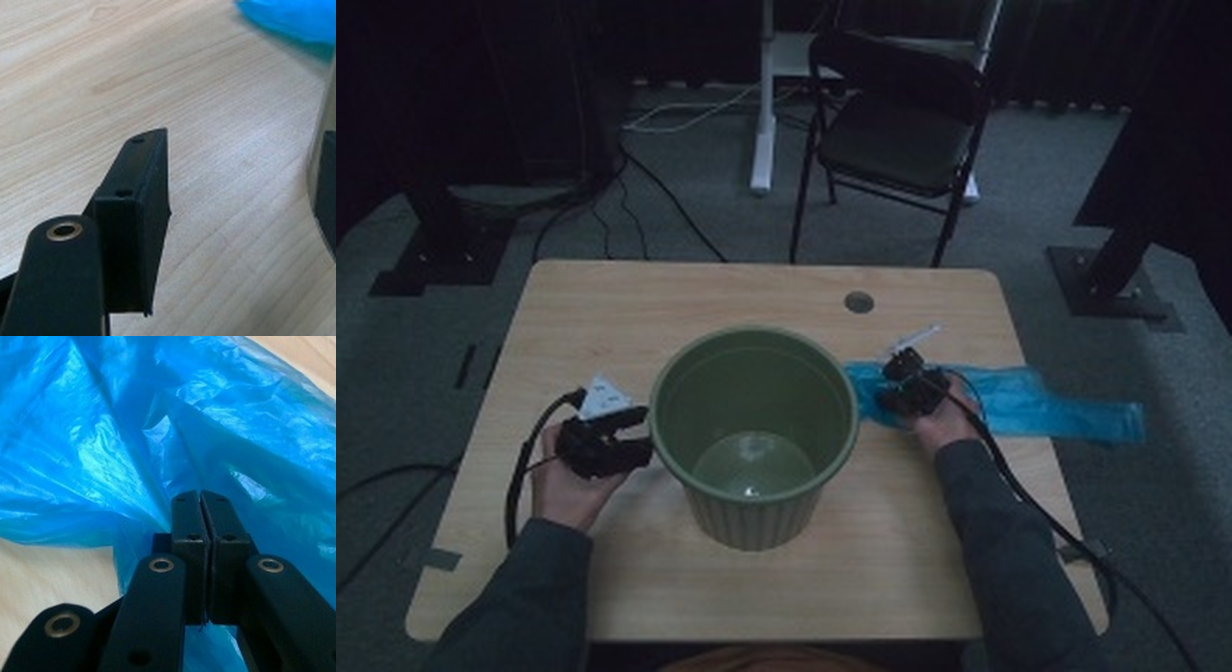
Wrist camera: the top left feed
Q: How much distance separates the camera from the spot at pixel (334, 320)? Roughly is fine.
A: 158 millimetres
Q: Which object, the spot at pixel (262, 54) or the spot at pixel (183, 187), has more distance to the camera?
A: The spot at pixel (262, 54)
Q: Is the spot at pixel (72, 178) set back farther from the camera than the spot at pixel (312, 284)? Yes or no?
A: Yes
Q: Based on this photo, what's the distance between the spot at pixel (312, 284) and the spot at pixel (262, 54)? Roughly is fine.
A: 138 millimetres
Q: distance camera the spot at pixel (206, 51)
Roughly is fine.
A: 242 millimetres
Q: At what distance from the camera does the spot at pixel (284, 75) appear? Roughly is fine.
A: 229 millimetres
